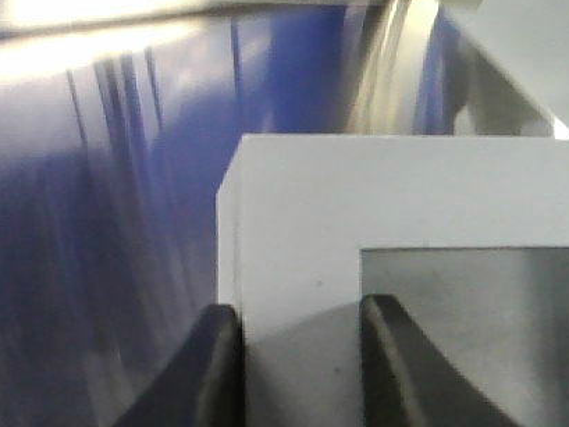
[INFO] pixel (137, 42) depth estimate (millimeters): 560
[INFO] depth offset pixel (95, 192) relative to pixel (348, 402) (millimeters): 337
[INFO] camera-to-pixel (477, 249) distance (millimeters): 113
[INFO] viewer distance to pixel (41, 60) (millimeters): 524
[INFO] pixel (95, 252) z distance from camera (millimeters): 410
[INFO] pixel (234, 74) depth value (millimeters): 552
